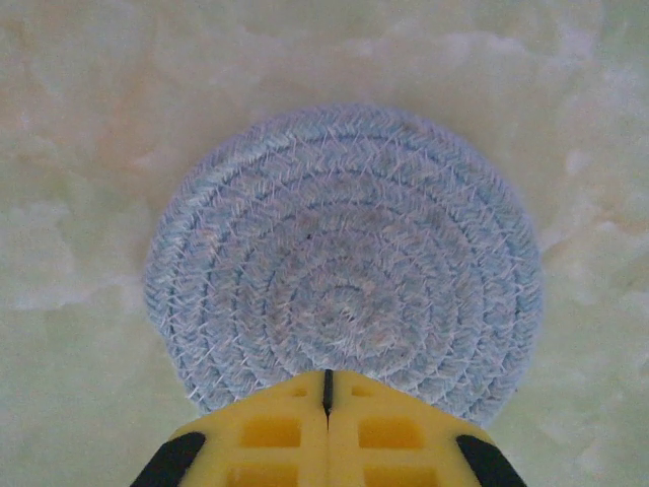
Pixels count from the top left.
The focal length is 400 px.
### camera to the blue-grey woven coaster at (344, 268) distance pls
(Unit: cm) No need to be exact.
11 centimeters

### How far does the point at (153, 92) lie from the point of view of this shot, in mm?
104 millimeters

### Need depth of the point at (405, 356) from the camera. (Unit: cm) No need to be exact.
12 centimeters

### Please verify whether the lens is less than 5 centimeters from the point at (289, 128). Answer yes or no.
no

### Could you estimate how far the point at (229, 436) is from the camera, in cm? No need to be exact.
6 centimeters

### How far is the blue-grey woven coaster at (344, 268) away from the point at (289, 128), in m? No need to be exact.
0.04 meters

